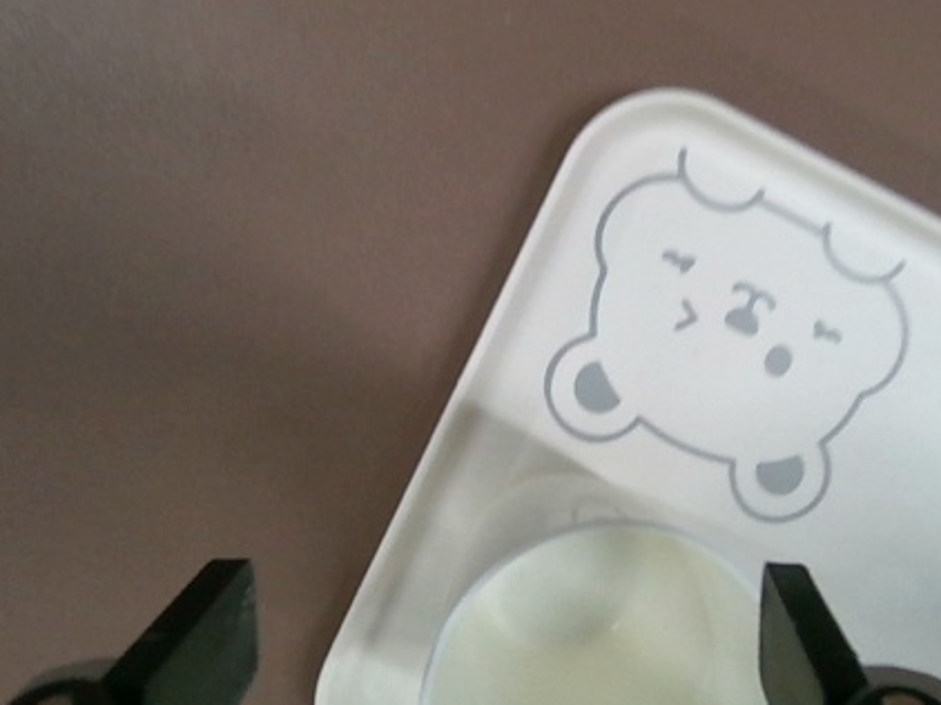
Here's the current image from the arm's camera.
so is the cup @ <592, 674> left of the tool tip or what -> no
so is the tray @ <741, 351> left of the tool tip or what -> no
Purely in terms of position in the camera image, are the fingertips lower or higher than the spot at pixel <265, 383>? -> The fingertips are lower in the camera image.
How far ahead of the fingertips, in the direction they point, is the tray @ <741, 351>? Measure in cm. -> 9.6 cm.
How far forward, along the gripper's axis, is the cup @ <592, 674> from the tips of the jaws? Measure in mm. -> Looks like 68 mm.
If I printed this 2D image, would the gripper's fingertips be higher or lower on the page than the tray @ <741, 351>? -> The gripper's fingertips are lower in the 2D image.
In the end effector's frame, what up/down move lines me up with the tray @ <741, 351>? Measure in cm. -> It's 3.4 cm up in the gripper's frame.
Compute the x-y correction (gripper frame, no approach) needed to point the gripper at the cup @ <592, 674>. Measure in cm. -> Move 1.8 cm right and 5.1 cm down.
